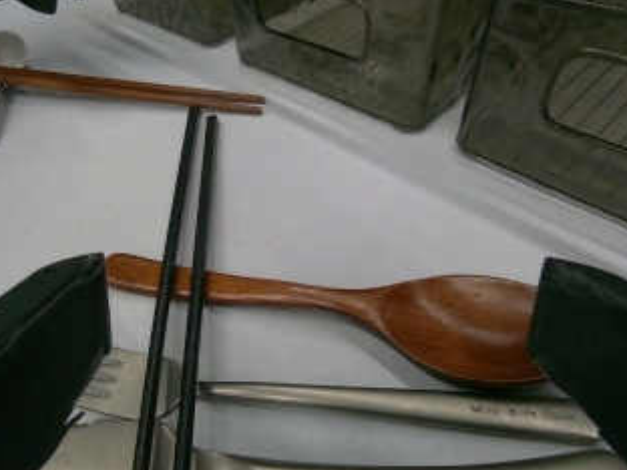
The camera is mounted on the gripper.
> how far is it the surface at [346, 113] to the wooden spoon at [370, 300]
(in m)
That's roughly 0.134 metres.
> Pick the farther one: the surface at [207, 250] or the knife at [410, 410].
The surface at [207, 250], by depth.
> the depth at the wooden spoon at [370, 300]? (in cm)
Estimated at 15.8 centimetres.
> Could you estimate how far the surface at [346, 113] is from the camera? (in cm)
25.4 centimetres, roughly.
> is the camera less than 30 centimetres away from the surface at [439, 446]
yep
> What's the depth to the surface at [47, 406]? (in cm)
It's roughly 6.4 centimetres from the lens.
